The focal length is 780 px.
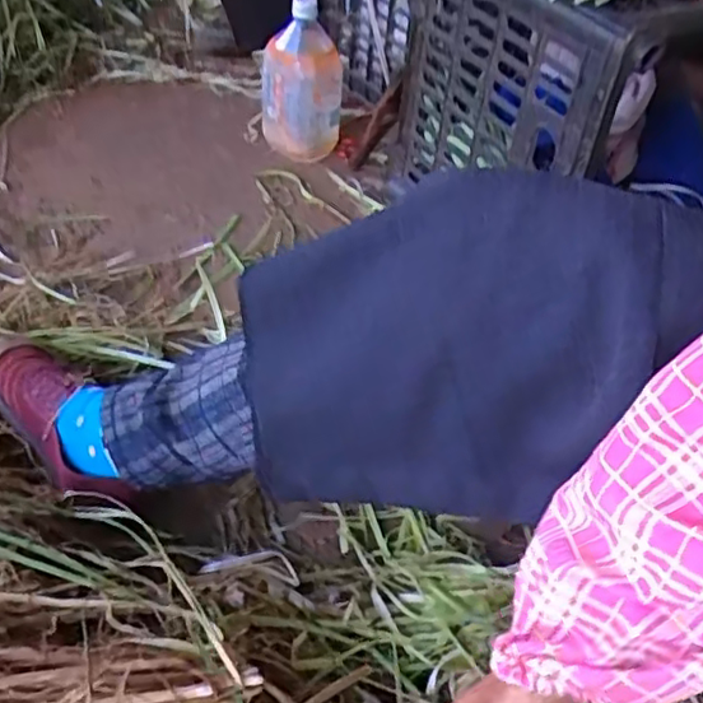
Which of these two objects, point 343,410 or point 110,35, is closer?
point 343,410

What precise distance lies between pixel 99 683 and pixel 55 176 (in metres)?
0.65

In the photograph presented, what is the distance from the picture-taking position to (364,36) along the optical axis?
42.02 inches

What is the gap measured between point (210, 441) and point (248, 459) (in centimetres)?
3.0

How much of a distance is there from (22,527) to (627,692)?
392 millimetres

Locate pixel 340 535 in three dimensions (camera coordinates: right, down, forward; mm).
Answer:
(-9, 149, 626)

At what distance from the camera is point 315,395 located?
0.49 meters

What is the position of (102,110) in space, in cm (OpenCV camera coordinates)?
(-32.4, -31.4, 100.4)

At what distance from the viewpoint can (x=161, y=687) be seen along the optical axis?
1.397 feet

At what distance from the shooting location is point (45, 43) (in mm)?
974

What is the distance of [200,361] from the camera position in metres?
0.55

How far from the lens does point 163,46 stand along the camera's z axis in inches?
44.24

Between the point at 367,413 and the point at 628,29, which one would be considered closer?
the point at 367,413

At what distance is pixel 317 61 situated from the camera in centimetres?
95.7

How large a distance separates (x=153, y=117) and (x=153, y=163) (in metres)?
0.12

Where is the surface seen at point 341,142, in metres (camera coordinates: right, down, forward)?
(-0.013, -0.276, 1.024)

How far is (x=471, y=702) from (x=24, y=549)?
304 mm

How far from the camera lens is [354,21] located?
106.7 cm

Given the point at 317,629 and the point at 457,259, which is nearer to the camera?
the point at 457,259

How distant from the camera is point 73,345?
705 mm

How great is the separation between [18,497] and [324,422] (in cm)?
23.9

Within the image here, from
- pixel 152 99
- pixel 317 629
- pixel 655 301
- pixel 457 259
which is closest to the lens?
pixel 655 301

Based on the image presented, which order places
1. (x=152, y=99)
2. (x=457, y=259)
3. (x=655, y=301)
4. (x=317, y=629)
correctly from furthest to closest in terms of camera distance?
(x=152, y=99) > (x=317, y=629) > (x=457, y=259) > (x=655, y=301)
